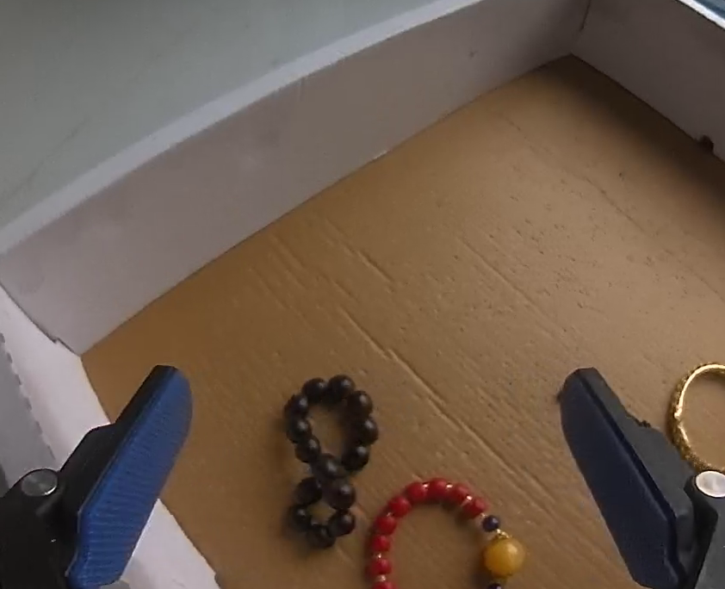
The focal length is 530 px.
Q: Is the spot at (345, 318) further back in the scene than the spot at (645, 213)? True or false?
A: False.
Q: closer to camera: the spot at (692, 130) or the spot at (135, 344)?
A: The spot at (135, 344).
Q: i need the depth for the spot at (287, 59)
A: 40.0 centimetres.
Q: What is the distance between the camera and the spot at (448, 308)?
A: 27.9 centimetres.
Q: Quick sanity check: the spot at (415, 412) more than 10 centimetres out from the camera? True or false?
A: True.
